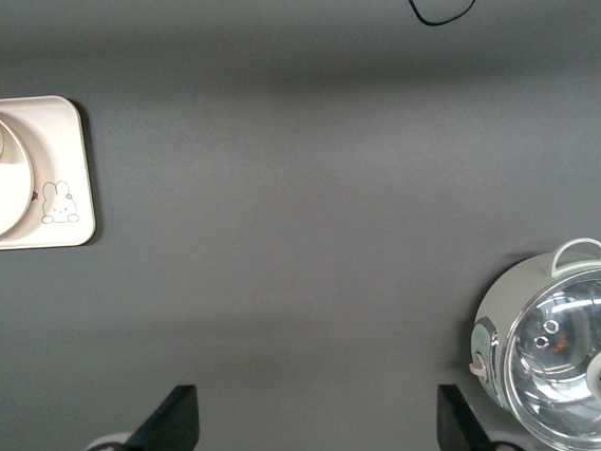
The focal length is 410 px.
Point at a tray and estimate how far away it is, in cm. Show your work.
Location: (73, 157)
Edge pixels: (38, 97), (46, 247)
Apparent size = √((46 − 38)² + (247 − 97)²) = 150 px
Actual size ≈ 22.4 cm
Depth = focal length × actual size ÷ apparent size = 410 × 22.4 ÷ 150 = 61.2 cm
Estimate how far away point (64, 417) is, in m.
0.678
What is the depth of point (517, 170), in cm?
59.4
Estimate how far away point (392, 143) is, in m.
0.595
